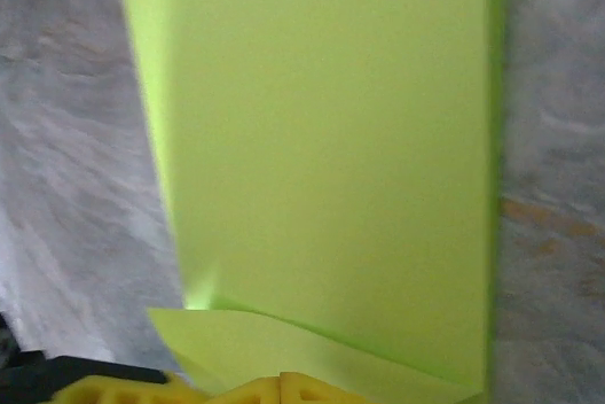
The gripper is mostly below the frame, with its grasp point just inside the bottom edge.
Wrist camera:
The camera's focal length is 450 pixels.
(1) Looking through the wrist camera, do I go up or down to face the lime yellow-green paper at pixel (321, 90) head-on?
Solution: To line up on the lime yellow-green paper, the camera view shows the gripper should go up.
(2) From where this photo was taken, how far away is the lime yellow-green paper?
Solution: The distance from the camera to the lime yellow-green paper comes out to 8.8 cm.
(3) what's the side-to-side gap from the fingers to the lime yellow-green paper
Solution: Compared with the fingertips, the lime yellow-green paper sits off to the side by 0.8 cm to the right.
